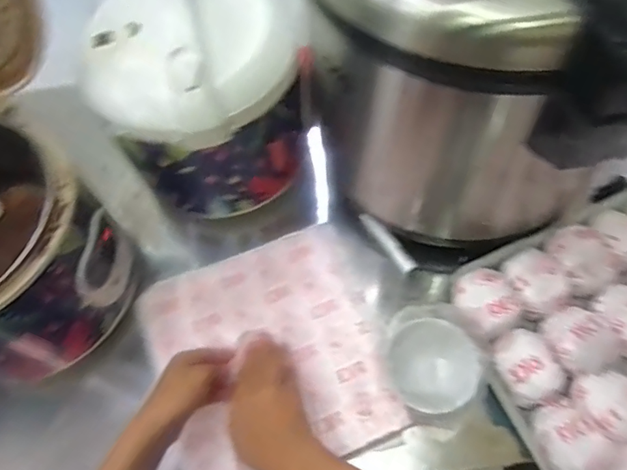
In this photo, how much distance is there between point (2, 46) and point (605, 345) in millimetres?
690

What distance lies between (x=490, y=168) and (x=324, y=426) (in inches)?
13.66

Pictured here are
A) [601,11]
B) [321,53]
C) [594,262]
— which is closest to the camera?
[601,11]

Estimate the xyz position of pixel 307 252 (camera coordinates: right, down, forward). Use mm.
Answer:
(-7, 23, 648)

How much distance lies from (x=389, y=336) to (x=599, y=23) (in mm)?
355

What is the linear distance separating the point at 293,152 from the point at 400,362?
28.8 centimetres

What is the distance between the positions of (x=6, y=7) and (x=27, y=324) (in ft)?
0.993

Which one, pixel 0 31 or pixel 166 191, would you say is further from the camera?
pixel 166 191

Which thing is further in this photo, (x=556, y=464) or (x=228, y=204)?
(x=228, y=204)

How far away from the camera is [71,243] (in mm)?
485

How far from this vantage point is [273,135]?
575 mm

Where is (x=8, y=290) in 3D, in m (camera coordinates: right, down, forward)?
(-0.274, 0.050, 0.446)

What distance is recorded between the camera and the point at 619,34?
29.2 centimetres

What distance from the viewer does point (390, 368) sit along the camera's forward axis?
1.819 feet

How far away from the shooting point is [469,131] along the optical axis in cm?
53.5

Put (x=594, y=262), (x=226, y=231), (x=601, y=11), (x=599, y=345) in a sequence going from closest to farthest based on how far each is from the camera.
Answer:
(x=601, y=11), (x=599, y=345), (x=594, y=262), (x=226, y=231)

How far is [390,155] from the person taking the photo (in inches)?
23.18

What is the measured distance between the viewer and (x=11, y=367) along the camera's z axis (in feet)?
1.712

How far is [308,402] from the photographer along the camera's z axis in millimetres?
579

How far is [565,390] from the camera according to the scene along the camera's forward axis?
0.521 metres

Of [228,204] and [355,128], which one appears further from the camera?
[228,204]

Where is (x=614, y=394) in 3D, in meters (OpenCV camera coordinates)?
(0.324, 0.172, 0.517)

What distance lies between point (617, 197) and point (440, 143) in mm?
279
